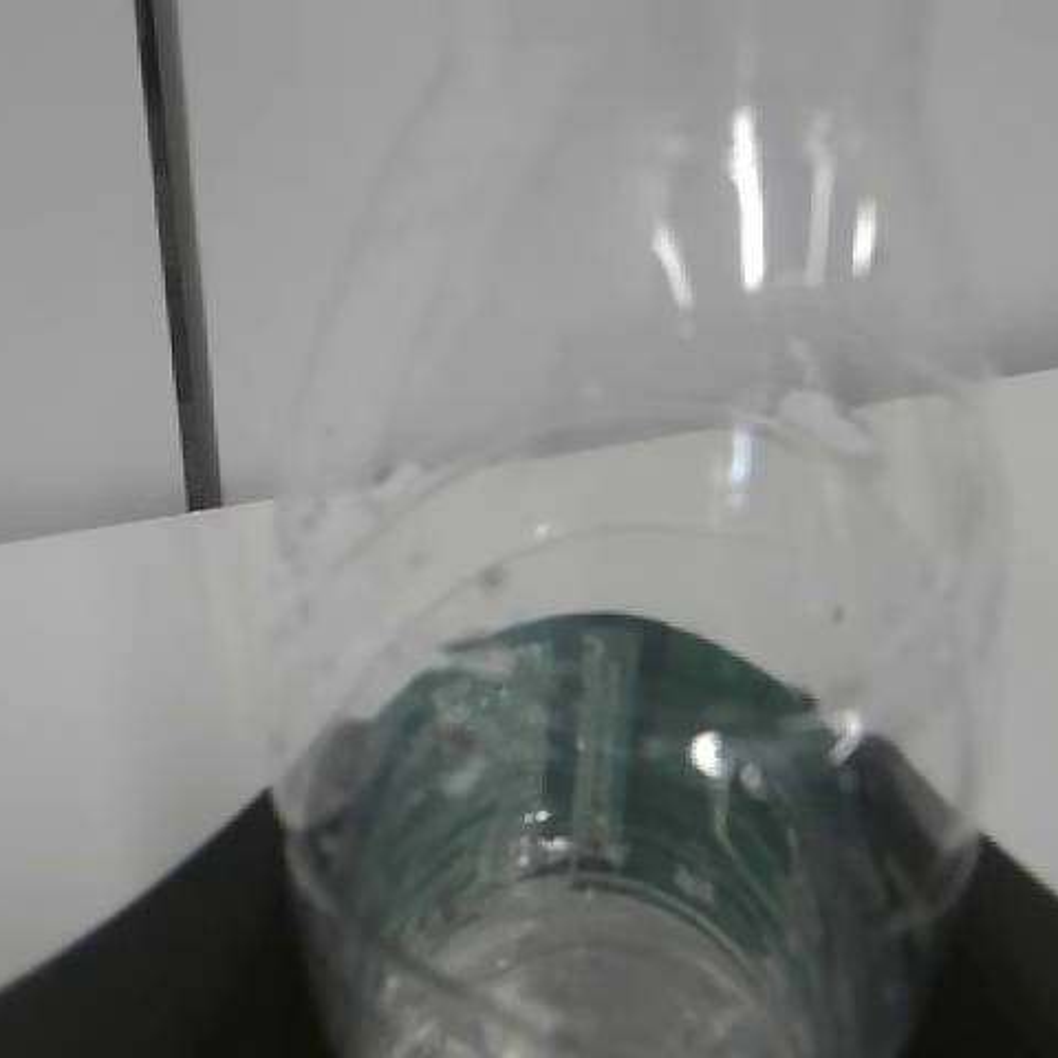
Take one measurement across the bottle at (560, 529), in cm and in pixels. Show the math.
Physical size ~ 20.3 cm
Opposite edges: (276, 529), (999, 529)
Size in the image = 999 - 276 = 723 px
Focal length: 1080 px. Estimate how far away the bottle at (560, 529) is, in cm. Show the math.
Depth = focal length * physical size / size in the image = 1080 * 20.3 / 723 = 30.3 cm
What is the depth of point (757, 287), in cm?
34.7
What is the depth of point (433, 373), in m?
0.301
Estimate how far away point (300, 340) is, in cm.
27.8
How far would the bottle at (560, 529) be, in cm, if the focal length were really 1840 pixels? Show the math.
Depth = focal length * physical size / size in the image = 1840 * 20.3 / 723 = 51.7 cm
